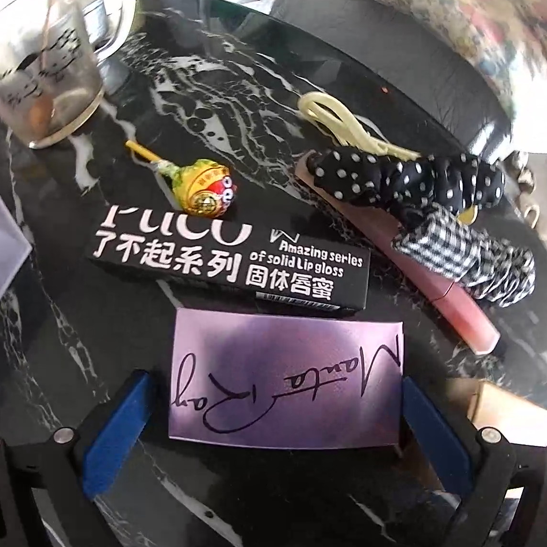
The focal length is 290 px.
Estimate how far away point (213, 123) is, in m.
0.148
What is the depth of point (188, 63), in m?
0.163
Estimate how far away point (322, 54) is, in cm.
17.6
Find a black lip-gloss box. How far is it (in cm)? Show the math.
Pixel: (295, 268)
Edges: (224, 286), (236, 222)
Size in the image = √((236 - 224)² + (286 - 222)²) = 65 px
True size ≈ 2.5 cm
Distance = focal length · true size / size in the image = 290 · 2.5 / 65 = 11.2 cm
